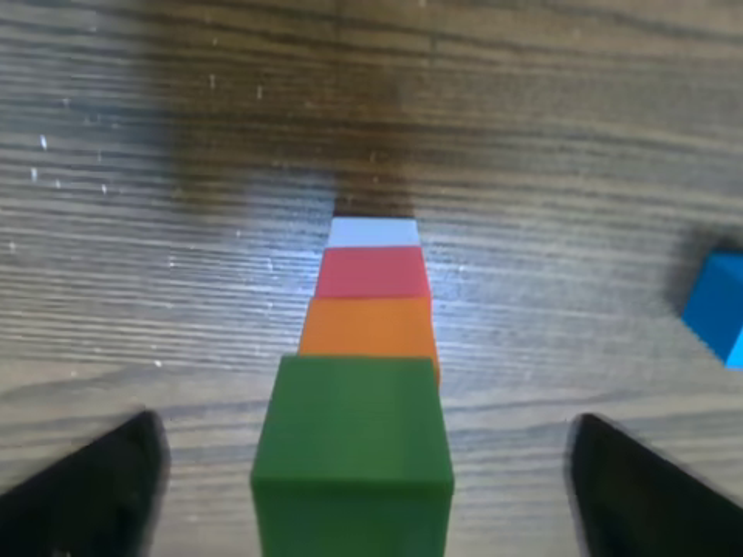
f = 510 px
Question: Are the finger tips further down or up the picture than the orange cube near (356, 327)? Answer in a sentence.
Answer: The finger tips are further down in the picture.

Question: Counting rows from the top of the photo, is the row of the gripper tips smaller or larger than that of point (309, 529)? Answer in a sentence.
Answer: The row number is smaller for the gripper tips.

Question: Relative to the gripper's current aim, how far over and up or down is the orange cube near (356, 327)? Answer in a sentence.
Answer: Adjust 0.2 cm to the left and 1.9 cm up.

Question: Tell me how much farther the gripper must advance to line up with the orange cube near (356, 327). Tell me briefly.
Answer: The orange cube near (356, 327): 1.1 cm.

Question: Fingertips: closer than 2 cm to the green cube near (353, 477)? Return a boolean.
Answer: false

